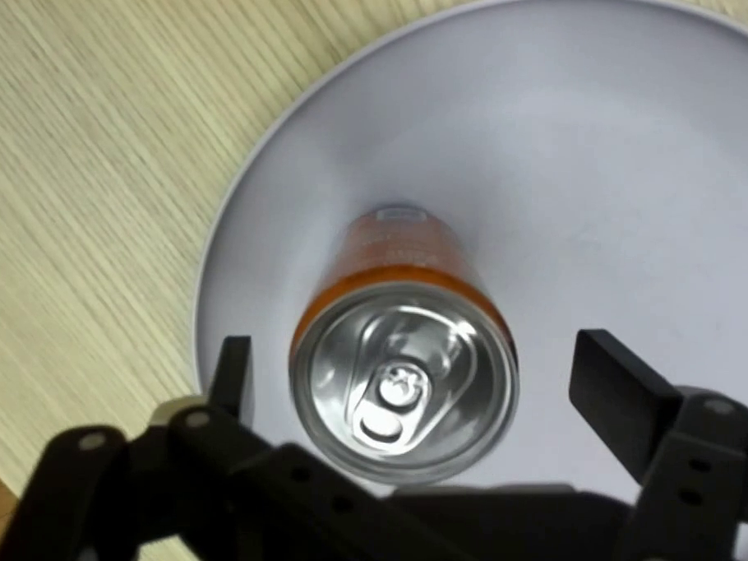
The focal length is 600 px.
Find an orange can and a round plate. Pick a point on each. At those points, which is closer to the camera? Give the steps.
Orange can: pixel (403, 367), depth ≈ 14.2 cm
Round plate: pixel (596, 126), depth ≈ 21.6 cm
Compare the depths: 14.2 < 21.6
Closer: orange can
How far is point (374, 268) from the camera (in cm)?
14.3
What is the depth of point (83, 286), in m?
0.259
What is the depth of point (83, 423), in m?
0.280
